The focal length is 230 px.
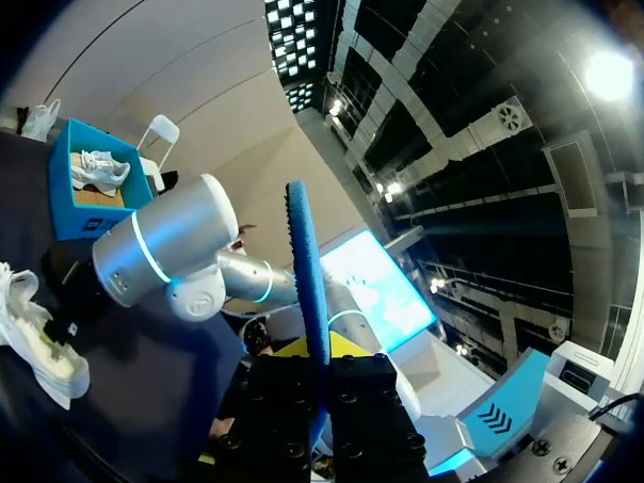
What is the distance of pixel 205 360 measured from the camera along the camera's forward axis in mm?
638

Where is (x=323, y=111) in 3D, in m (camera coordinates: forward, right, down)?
(8.321, 0.044, -5.432)

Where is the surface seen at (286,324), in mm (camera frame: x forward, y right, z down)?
(1988, -335, 773)

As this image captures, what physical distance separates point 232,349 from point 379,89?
7198mm

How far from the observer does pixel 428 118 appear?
470.8cm

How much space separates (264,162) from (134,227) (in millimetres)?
2455

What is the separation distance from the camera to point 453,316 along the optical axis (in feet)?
23.457

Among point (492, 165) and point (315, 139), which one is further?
point (315, 139)

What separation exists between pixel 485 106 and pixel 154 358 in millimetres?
5581

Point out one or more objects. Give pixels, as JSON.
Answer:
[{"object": "insole", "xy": [306, 262]}]

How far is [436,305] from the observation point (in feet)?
25.544

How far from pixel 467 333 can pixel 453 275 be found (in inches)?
97.89

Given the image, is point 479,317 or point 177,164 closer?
point 177,164

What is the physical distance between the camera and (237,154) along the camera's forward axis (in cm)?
241.2

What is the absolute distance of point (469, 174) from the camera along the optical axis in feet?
14.966

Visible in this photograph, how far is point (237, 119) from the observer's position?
2141mm

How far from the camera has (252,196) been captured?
2.387m
